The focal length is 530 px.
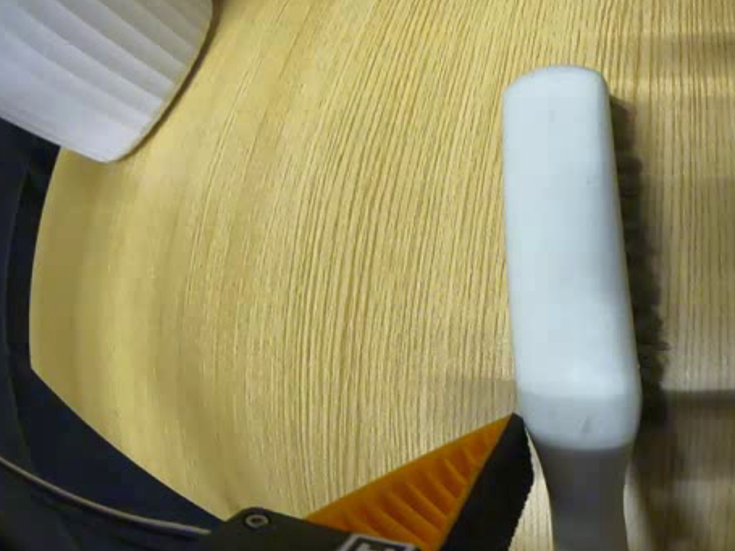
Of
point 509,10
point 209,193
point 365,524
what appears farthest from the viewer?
point 209,193

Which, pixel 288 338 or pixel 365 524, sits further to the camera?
pixel 288 338

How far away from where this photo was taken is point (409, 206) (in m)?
0.21

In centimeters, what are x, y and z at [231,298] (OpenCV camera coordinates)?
(-7.5, 1.5, 27.2)

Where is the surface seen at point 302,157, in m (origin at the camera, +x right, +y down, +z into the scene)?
(-0.035, -0.063, 0.255)

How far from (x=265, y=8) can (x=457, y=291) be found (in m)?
0.27

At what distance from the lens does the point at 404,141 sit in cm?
21.9

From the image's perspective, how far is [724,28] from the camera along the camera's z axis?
14.0 centimetres

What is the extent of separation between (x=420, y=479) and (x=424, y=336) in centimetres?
8.5

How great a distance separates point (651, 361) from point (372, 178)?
14.3cm

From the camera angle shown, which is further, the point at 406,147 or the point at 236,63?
the point at 236,63

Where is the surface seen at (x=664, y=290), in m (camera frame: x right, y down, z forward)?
(0.094, 0.007, 0.146)

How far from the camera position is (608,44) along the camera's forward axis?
0.17 metres

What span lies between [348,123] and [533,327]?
15.3 cm

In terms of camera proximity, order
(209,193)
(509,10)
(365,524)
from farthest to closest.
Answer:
(209,193), (509,10), (365,524)

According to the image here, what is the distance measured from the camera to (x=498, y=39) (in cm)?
20.0

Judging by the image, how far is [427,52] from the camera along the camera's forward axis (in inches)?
8.72

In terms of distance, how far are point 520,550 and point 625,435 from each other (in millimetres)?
83

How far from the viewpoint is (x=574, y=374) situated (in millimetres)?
127

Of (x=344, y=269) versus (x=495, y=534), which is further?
(x=344, y=269)

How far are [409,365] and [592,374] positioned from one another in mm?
88

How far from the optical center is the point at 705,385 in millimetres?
134

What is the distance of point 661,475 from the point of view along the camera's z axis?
141 millimetres
